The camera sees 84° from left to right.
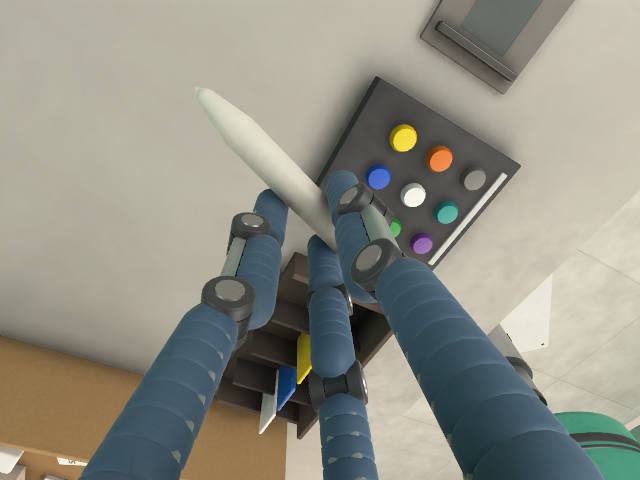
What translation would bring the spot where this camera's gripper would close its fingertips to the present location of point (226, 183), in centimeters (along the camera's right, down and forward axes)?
(-10.0, -5.5, 22.3)

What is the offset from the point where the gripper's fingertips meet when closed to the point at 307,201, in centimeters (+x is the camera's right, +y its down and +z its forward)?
(-0.2, -0.9, -1.0)

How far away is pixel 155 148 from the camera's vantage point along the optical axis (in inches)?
14.46

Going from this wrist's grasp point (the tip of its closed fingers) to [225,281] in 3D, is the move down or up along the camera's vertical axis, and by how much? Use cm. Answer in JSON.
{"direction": "down", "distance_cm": 2.0}

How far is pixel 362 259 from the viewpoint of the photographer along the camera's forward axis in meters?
0.096

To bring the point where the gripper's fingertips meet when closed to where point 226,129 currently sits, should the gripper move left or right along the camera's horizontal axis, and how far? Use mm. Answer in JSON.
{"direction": "left", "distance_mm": 36}

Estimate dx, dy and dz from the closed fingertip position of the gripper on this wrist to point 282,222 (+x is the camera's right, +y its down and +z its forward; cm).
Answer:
(-1.2, 0.1, -1.9)

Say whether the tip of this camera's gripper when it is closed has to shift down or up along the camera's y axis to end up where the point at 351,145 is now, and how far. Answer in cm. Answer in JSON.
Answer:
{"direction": "up", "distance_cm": 8.6}

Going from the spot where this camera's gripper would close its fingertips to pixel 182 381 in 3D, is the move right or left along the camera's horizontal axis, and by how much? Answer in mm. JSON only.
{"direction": "left", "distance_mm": 25}

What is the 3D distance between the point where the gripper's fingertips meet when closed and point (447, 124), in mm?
243

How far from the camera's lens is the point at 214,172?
38.3 cm

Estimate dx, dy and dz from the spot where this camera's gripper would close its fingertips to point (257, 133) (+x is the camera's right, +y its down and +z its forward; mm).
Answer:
(-23, -37, -16)

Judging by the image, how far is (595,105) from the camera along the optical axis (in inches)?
14.28

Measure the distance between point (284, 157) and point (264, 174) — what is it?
12 mm

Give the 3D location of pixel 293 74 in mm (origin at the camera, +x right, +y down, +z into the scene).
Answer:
(-25, -158, 336)

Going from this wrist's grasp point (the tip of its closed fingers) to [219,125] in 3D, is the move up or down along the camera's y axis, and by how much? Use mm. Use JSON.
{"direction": "up", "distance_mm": 40}

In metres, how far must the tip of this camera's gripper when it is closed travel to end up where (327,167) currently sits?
0.212

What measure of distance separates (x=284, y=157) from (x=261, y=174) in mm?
13

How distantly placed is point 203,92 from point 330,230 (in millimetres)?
79

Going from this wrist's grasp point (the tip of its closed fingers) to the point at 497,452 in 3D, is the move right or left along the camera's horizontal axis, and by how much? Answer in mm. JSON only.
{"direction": "right", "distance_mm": 26}
